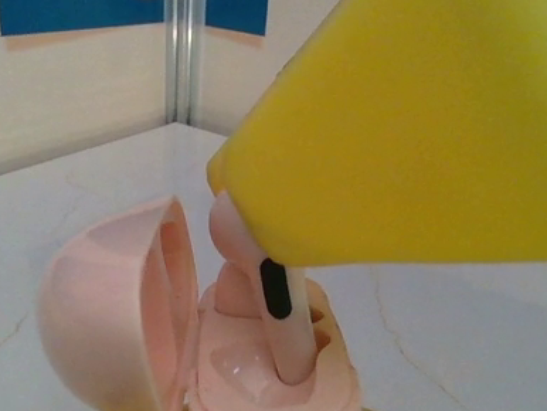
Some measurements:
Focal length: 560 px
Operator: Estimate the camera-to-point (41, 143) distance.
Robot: It's roughly 25in from the lens.
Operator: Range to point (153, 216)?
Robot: The depth is 3in.
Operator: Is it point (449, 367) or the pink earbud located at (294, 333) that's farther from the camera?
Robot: It's point (449, 367).
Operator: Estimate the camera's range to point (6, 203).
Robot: Approximately 20in.
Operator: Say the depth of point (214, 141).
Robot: The depth is 28in.
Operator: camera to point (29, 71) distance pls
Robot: 24in from the camera.
